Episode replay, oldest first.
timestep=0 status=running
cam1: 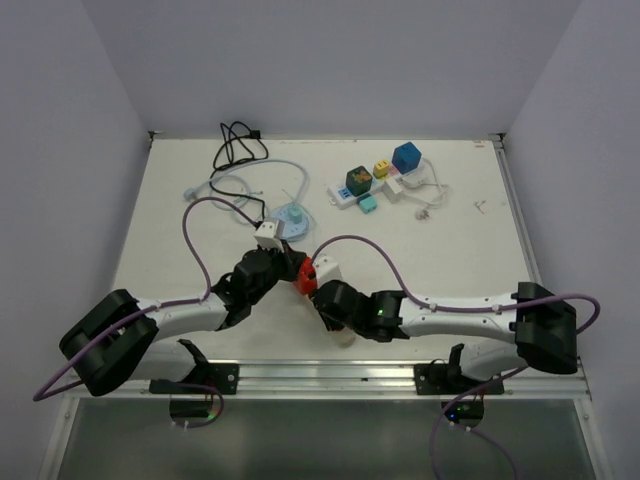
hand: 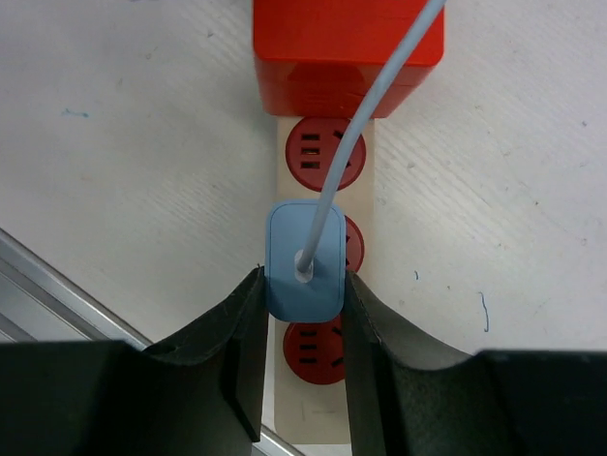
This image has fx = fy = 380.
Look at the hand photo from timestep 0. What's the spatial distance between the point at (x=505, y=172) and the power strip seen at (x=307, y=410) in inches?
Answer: 6.5in.
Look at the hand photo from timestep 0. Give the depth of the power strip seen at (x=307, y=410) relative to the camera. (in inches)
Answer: 7.5in.
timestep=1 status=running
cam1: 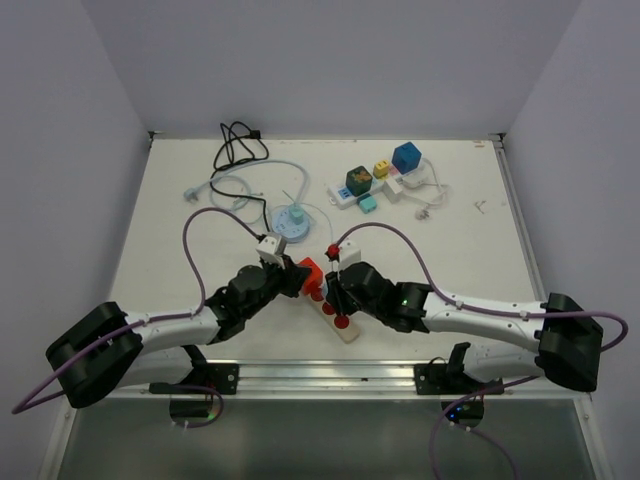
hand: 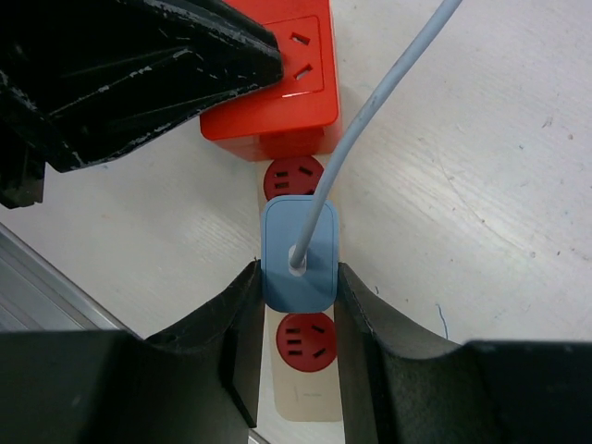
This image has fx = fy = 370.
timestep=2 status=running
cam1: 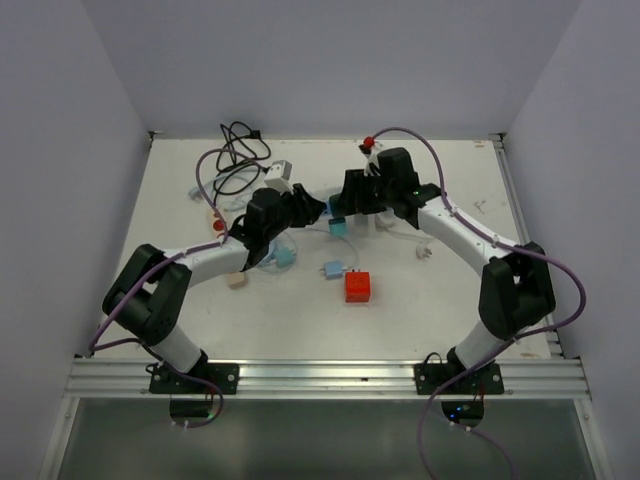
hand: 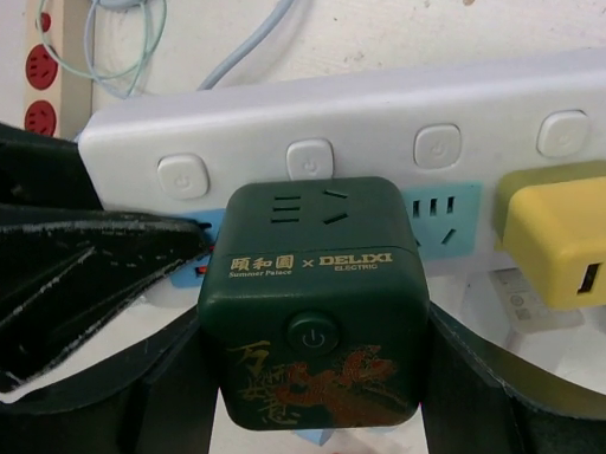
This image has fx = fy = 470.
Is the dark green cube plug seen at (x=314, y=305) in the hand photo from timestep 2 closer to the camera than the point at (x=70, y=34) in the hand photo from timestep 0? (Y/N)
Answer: Y.
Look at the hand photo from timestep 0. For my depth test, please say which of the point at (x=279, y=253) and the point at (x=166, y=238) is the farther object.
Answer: The point at (x=166, y=238).
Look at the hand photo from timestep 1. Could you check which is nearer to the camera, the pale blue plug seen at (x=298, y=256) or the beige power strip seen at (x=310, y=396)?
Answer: The pale blue plug.
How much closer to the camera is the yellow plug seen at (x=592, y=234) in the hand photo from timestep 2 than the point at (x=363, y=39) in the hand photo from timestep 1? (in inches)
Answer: 4.2in.
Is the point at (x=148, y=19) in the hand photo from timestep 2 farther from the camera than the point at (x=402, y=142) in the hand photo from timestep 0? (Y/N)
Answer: Y.
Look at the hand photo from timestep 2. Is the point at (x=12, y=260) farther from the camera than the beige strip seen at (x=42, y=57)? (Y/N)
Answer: N.
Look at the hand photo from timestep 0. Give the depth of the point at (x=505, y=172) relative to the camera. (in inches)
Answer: 8.1in.
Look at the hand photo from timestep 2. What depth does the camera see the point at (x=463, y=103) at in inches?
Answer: 5.6in.
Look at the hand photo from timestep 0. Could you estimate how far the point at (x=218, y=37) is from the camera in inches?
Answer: 8.2in.
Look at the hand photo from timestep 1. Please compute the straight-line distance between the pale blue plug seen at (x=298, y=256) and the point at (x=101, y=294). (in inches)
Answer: 7.9in.
